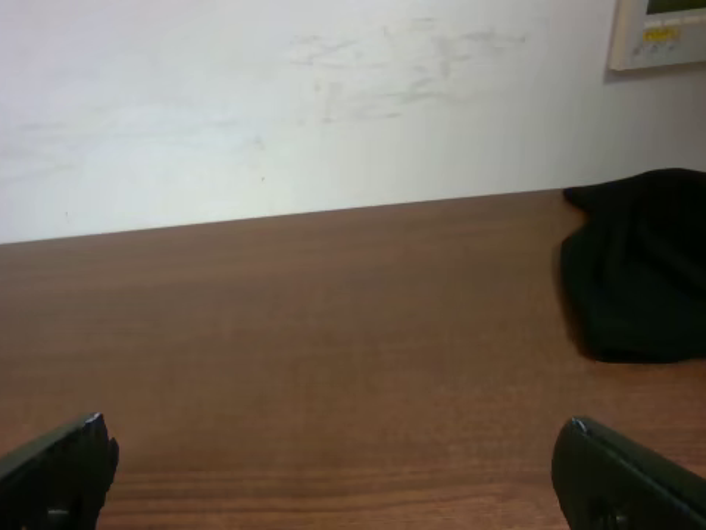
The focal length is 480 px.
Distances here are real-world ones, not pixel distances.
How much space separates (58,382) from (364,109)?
0.428 m

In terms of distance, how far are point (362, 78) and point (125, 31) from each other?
0.270 meters

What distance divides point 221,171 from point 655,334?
48.8 cm

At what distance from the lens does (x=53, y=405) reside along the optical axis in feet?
1.155

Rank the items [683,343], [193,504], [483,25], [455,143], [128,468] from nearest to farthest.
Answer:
[193,504] < [128,468] < [683,343] < [483,25] < [455,143]

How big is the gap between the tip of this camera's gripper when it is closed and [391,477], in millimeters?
210

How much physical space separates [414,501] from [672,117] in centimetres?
59.0

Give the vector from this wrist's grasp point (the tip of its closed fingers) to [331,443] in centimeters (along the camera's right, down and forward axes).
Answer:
(-1.0, 8.0, 21.1)

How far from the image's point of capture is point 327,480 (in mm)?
282

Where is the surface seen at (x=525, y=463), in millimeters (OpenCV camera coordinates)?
(101, 117, 284)

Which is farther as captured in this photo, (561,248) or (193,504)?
(561,248)

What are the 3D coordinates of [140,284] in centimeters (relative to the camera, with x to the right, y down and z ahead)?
(-22.8, 2.1, 50.1)

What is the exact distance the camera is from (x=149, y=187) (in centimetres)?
60.2

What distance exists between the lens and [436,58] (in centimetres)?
55.4

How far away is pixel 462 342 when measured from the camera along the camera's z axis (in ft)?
1.256

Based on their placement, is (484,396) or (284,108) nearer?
(484,396)

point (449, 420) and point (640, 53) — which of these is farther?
point (640, 53)

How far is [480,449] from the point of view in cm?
29.4

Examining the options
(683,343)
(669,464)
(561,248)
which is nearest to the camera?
(669,464)

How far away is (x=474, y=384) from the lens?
0.342 meters

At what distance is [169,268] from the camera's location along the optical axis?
52.9 cm

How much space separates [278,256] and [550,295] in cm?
28.0

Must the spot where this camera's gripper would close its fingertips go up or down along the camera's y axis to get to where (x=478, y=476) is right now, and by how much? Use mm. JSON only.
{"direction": "down", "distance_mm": 88}

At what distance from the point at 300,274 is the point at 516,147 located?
0.328m

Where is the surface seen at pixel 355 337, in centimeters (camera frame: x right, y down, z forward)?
(0.1, 6.0, 39.8)

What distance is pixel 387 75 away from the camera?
559 millimetres

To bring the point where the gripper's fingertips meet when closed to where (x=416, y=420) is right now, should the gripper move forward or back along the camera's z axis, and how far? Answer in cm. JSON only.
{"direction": "forward", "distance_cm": 22.3}
